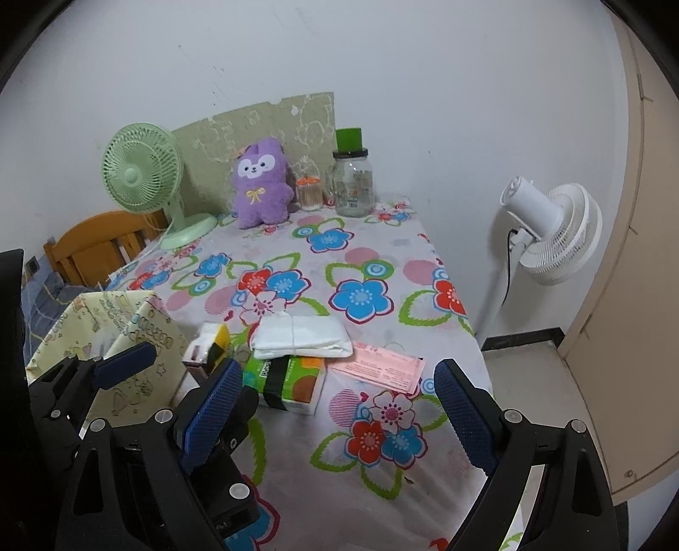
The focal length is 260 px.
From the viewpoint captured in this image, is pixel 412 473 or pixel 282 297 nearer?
pixel 412 473

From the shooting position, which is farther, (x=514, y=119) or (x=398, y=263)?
(x=514, y=119)

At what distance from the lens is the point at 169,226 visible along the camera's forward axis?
53.1 centimetres

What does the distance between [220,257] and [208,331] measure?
299 mm

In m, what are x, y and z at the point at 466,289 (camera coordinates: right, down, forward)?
(0.438, -0.003, 0.813)

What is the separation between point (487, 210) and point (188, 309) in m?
0.76

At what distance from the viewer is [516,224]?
65.3 cm

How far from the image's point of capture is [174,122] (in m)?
0.50

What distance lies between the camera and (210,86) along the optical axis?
0.45 metres

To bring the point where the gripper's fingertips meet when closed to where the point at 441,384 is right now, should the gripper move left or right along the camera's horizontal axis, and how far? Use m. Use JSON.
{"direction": "right", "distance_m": 0.045}

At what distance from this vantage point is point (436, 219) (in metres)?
0.67

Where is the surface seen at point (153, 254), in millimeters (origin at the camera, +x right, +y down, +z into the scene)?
(-463, -92, 536)

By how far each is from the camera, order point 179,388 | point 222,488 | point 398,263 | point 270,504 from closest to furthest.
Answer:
point 222,488
point 270,504
point 179,388
point 398,263

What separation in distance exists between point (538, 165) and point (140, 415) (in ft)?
3.19

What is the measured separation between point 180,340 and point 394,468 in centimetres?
24.4

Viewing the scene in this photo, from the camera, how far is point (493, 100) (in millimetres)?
445

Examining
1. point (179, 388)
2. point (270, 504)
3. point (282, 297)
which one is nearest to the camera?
point (270, 504)

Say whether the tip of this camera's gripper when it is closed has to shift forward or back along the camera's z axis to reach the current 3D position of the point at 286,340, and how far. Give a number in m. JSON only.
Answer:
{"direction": "forward", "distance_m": 0.093}

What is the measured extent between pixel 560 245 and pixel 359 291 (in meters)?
0.48

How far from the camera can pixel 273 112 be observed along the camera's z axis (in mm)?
515

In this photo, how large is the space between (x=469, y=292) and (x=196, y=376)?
0.85 metres

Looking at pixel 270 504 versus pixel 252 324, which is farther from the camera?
pixel 252 324

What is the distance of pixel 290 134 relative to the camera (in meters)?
0.55

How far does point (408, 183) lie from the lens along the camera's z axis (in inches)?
24.26

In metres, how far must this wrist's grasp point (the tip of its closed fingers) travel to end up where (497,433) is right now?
0.08

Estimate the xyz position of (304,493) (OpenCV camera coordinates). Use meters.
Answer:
(-0.025, 0.154, 0.153)

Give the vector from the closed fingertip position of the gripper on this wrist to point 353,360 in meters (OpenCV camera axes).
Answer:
(0.014, 0.031, 0.115)
